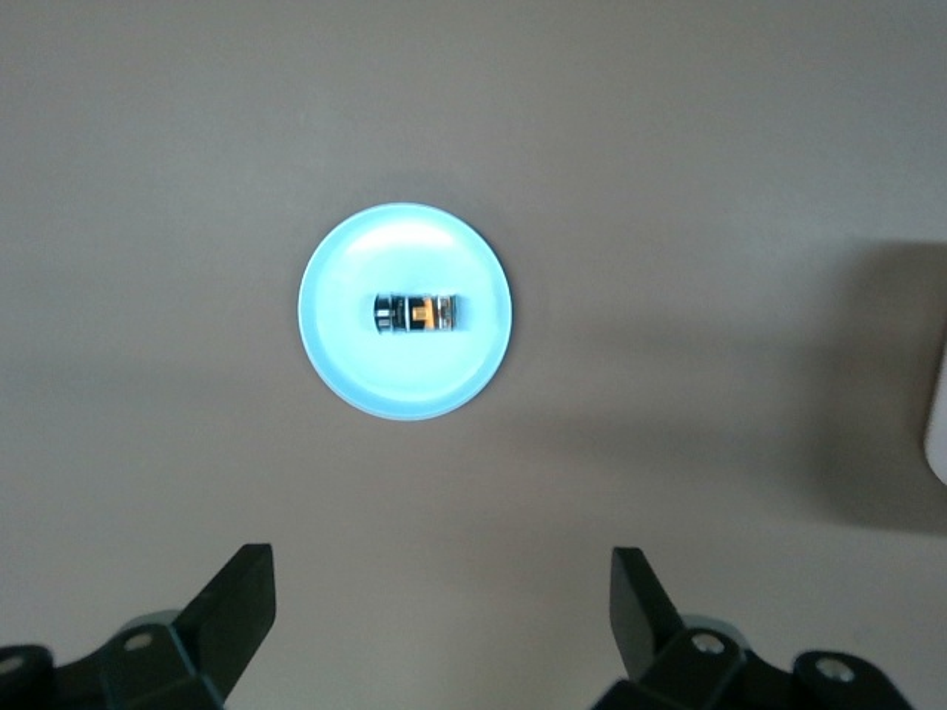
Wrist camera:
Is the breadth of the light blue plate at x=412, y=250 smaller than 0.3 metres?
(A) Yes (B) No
A
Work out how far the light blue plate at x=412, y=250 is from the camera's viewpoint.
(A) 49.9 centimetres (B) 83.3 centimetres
A
